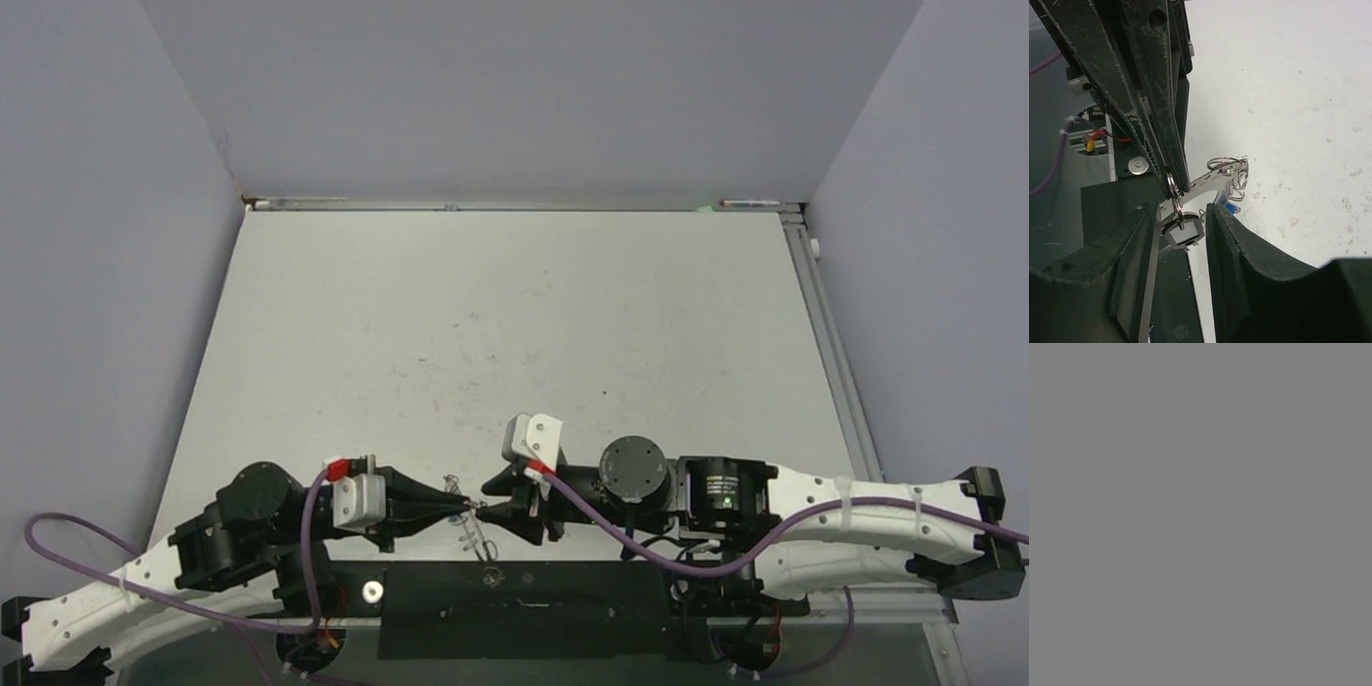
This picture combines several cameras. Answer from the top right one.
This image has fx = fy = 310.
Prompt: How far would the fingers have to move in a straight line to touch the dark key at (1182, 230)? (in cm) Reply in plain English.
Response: About 2.1cm.

